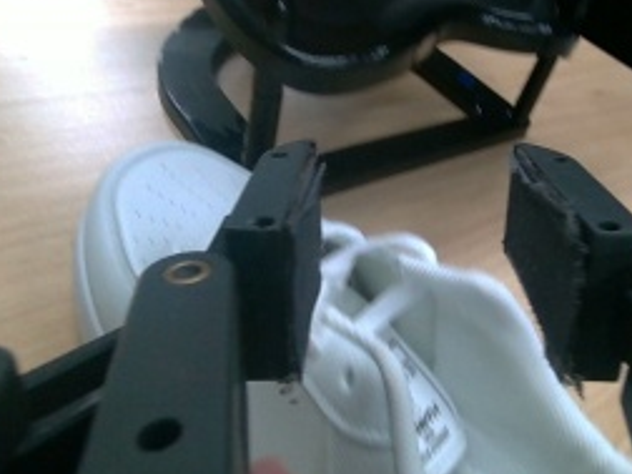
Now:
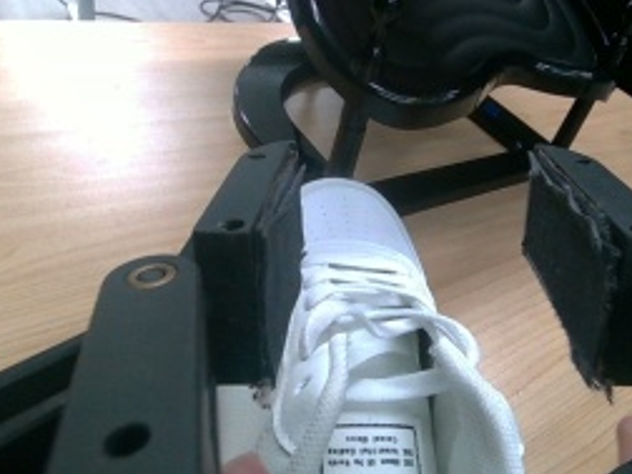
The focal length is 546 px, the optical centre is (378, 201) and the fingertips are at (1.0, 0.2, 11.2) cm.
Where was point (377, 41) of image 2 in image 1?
out of view
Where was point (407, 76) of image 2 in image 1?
[328, 34]
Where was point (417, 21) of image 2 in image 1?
out of view
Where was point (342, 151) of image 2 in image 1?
[257, 123]
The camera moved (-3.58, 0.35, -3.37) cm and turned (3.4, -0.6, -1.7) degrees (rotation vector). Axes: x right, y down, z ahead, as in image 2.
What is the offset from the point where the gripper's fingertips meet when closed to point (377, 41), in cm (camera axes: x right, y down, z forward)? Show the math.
Match in image 1: out of view, so can't triangulate
Estimated depth: about 27.3 cm
Right of the camera = (x - centre x) * depth / focal length = (377 - 378) * 27.3 / 546 = -0.1 cm
Down from the camera = (y - centre y) * depth / focal length = (41 - 201) * 27.3 / 546 = -8.0 cm
From the fingertips = (right, down, depth) - fingertips = (-0.1, -8.0, 27.3) - (1.0, 0.2, 11.2) = (-1.1, -8.2, 16.1) cm
Between the fingers? no
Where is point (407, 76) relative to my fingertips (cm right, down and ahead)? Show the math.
Match in image 1: (328, 34)
Lens distortion: small
With the camera's turn undone = (328, 34) rotated by (-3.4, 0.6, 1.7) degrees = (339, 68)
Shift in x = 339 - 407 = -68 px
Pixels from centre = 339 - 378 = -39 px
Depth = (focal length * move right - pixels from centre * move ahead) / shift = (546 * (-3.58) - (-39) * (-3.37)) / (-68) = (-1954.68 - 131.43) / (-68) = -2086.11 / (-68) = 30.7 cm
Right of the camera = (x - centre x) * depth / focal length = (407 - 378) * 30.7 / 546 = 1.6 cm
Down from the camera = (y - centre y) * depth / focal length = (76 - 201) * 30.7 / 546 = -7.0 cm
From the fingertips = (right, down, depth) - fingertips = (1.6, -7.0, 30.7) - (1.0, 0.2, 11.2) = (0.6, -7.2, 19.5) cm
Between the fingers? no
